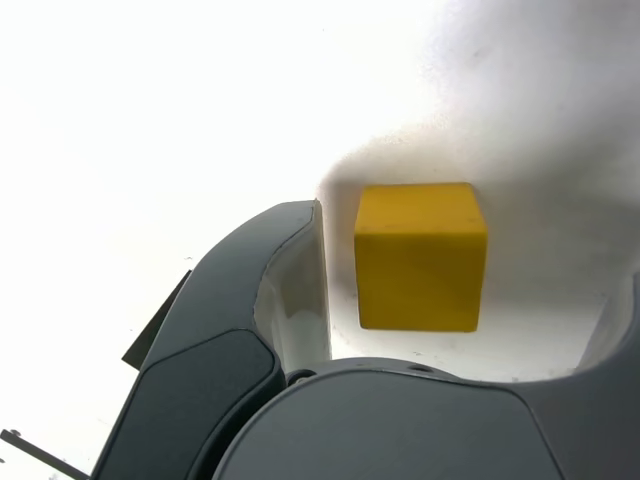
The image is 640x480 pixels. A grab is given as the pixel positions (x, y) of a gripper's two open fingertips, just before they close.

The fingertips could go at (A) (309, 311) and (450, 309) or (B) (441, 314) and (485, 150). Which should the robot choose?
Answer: B

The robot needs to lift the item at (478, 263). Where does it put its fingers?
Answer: [[335, 241], [501, 240]]

